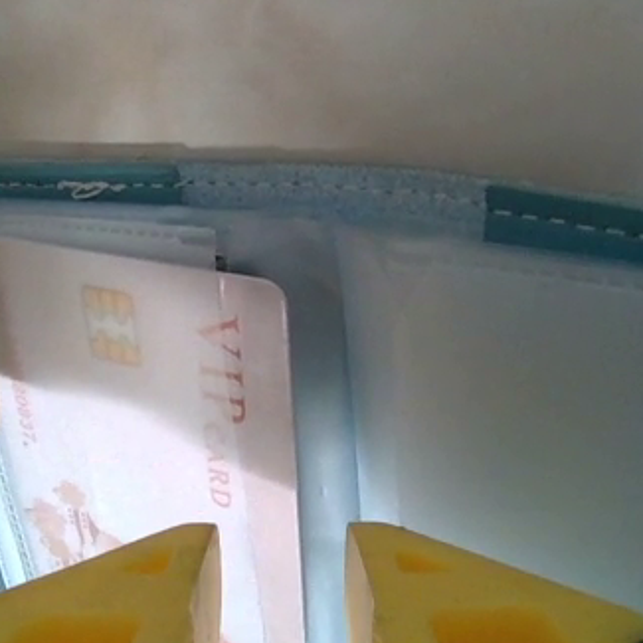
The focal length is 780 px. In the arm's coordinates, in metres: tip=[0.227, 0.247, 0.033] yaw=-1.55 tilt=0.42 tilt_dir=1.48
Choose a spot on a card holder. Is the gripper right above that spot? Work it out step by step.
Card holder: pixel (596, 376)
Spot straight below the gripper: (332, 477)
Error right in the picture ≈ 0.030 m
Error up in the picture ≈ 0.020 m
Picture right, in the arm's axes = (cos(yaw), sin(yaw)) = (cos(-1.55), sin(-1.55)) = (0.021, -1.000)
Picture up, in the arm's axes = (-sin(yaw), cos(yaw)) = (1.000, 0.021)
Move = error right × picture right + error up × picture up = 0.030 × (0.021, -1.000) + 0.020 × (1.000, 0.021) = (0.021, -0.030) m
Goal = tip + move = (0.227, 0.247) + (0.021, -0.030) = (0.248, 0.217) m
Distance to move = √(0.021² + (-0.030)²) = 0.037 m
Lined up (within 0.02 m)? 0.037 ≥ 0.02, so no
